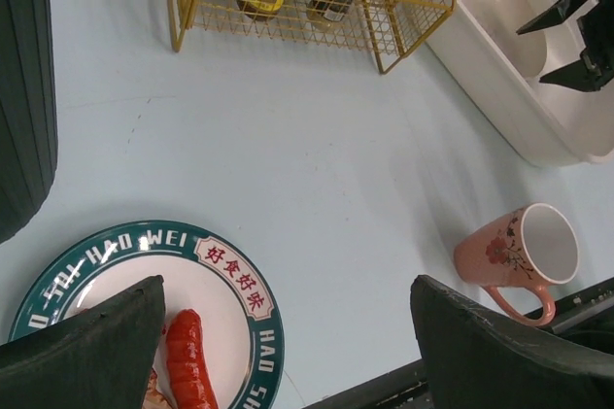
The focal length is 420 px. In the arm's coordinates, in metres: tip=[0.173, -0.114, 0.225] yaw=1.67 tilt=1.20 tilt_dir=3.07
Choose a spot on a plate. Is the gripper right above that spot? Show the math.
Plate: pixel (215, 284)
Where the gripper would land: (194, 326)
Gap right in the picture ≈ 0.019 m
Gap up in the picture ≈ 0.037 m
Picture right, in the arm's axes = (cos(yaw), sin(yaw)) = (cos(1.67), sin(1.67)) = (-0.099, 0.995)
Picture up, in the arm's axes = (-sin(yaw), cos(yaw)) = (-0.995, -0.099)
Move = gap right × picture right + gap up × picture up = 0.019 × (-0.099, 0.995) + 0.037 × (-0.995, -0.099) = (-0.039, 0.015) m
Goal = tip + move = (0.173, -0.114) + (-0.039, 0.015) = (0.134, -0.099) m
Distance to move = √((-0.039)² + 0.015²) = 0.042 m
Lined up (within 0.02 m)? 0.042 ≥ 0.02, so no
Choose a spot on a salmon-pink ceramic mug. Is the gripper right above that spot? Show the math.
Salmon-pink ceramic mug: pixel (519, 253)
Where the gripper would land: (194, 326)
Gap right in the picture ≈ 0.285 m
Gap up in the picture ≈ 0.068 m
Picture right, in the arm's axes = (cos(yaw), sin(yaw)) = (cos(1.67), sin(1.67)) = (-0.099, 0.995)
Picture up, in the arm's axes = (-sin(yaw), cos(yaw)) = (-0.995, -0.099)
Move = gap right × picture right + gap up × picture up = 0.285 × (-0.099, 0.995) + 0.068 × (-0.995, -0.099) = (-0.096, 0.277) m
Goal = tip + move = (0.173, -0.114) + (-0.096, 0.277) = (0.077, 0.163) m
Distance to move = √((-0.096)² + 0.277²) = 0.293 m
Lined up (within 0.02 m)? 0.293 ≥ 0.02, so no
